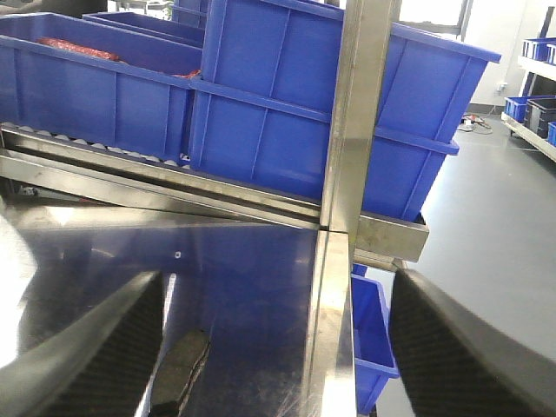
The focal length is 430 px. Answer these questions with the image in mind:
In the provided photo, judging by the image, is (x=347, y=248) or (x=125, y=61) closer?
(x=347, y=248)

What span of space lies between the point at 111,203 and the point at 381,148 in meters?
0.486

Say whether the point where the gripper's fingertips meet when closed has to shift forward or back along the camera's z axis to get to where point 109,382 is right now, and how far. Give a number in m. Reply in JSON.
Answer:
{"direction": "back", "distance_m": 0.037}

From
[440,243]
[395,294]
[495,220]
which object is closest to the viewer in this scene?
[395,294]

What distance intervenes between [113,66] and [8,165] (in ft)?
0.818

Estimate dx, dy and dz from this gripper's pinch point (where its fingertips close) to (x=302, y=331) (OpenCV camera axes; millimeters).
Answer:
(29, 131, 383)

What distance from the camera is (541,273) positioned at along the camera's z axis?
2238 millimetres

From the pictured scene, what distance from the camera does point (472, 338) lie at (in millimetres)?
82

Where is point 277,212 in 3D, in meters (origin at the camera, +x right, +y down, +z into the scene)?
(-0.001, 0.032, 0.765)

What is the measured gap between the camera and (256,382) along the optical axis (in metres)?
0.433

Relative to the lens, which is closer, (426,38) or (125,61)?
(426,38)

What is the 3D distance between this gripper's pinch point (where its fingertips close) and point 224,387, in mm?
348

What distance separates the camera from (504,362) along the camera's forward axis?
0.074 m

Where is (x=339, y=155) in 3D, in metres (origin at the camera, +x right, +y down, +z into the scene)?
(0.096, -0.062, 0.667)

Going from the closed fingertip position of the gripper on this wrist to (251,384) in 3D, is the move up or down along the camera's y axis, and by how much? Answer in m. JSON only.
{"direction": "down", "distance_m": 0.160}

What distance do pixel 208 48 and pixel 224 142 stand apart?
0.543ft

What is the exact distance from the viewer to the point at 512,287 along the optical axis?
2.103 m

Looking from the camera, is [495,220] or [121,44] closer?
[121,44]

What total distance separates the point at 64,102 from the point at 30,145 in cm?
10.9

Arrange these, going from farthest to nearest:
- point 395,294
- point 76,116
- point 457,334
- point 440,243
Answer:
point 440,243 → point 76,116 → point 395,294 → point 457,334

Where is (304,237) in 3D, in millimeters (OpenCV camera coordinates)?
(43, 71, 698)

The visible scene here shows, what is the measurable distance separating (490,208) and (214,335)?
112.54 inches

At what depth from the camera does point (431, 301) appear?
0.097 m

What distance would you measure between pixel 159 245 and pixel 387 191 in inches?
16.23

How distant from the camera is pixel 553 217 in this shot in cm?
285.5

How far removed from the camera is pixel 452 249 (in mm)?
2360

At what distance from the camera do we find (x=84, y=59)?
2.518 ft
